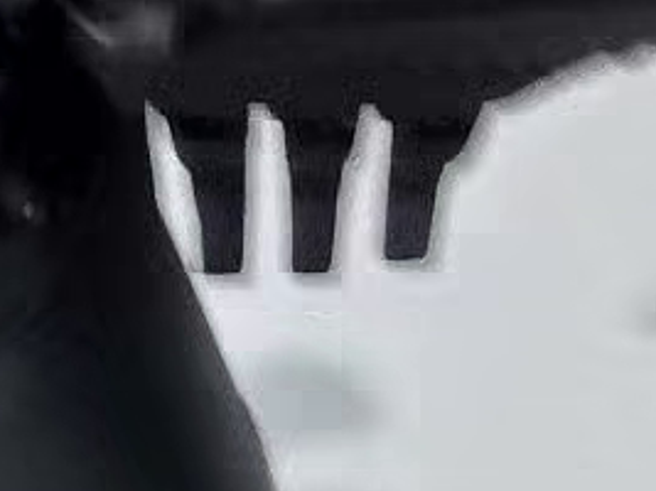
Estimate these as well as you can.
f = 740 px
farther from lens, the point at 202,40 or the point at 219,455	The point at 219,455
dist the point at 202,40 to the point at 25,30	1.5 centimetres
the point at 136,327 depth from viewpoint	7.6 centimetres
